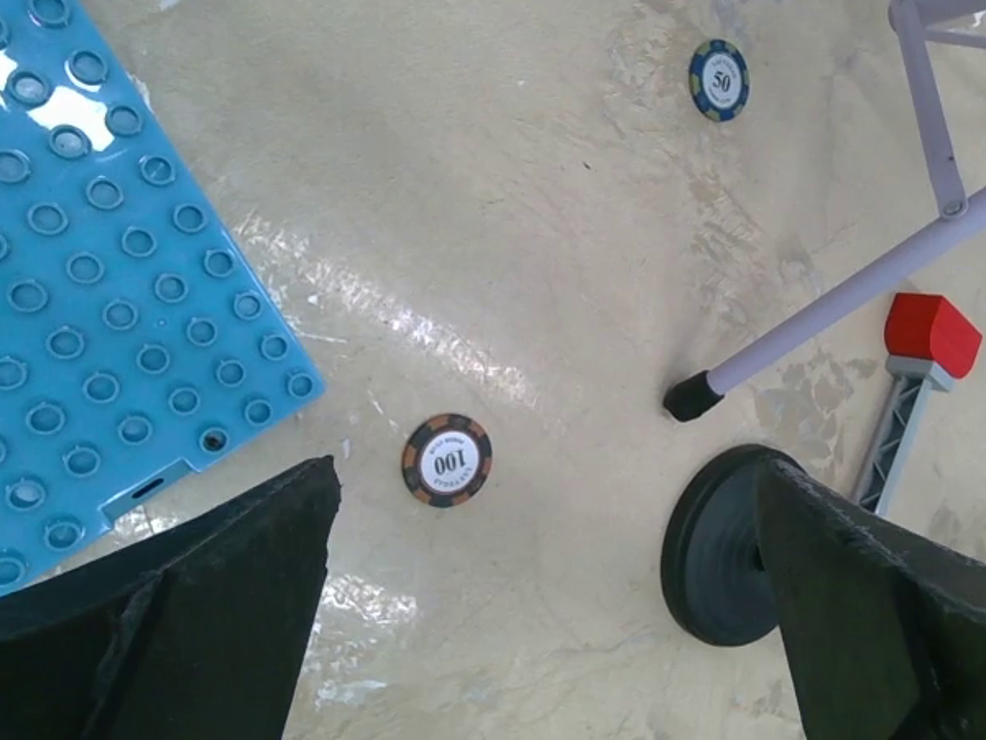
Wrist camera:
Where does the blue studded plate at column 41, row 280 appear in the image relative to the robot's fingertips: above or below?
Above
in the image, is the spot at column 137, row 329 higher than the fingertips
Yes
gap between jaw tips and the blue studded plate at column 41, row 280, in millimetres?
163 mm
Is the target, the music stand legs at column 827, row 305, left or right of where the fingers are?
Right
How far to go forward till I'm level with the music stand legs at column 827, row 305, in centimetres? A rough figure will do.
14 cm
